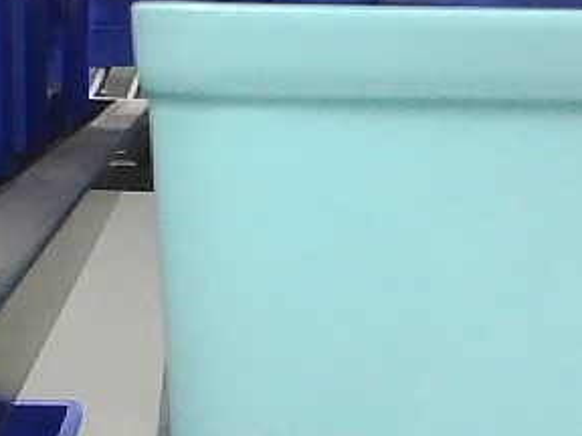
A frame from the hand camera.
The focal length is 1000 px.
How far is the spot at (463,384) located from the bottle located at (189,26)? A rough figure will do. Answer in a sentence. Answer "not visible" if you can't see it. not visible
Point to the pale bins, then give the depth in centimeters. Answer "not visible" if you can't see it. (488,237), 21 centimeters
